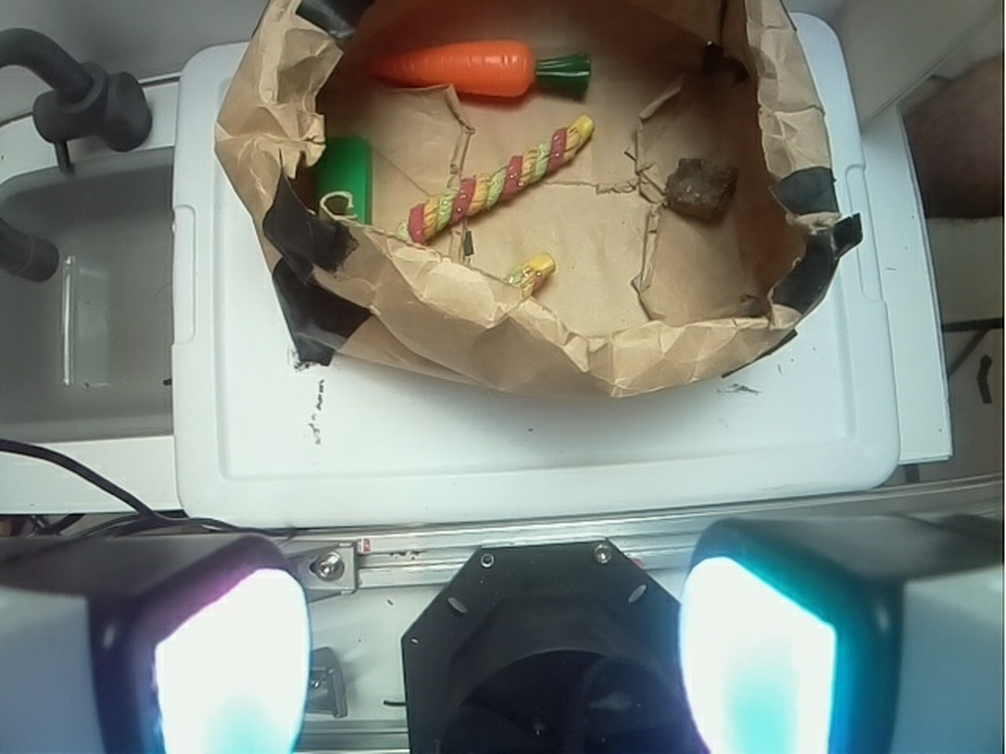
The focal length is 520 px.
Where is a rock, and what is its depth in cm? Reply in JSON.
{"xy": [700, 184], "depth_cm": 27.3}
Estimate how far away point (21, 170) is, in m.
0.321
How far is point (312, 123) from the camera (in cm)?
21.3
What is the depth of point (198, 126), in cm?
30.6
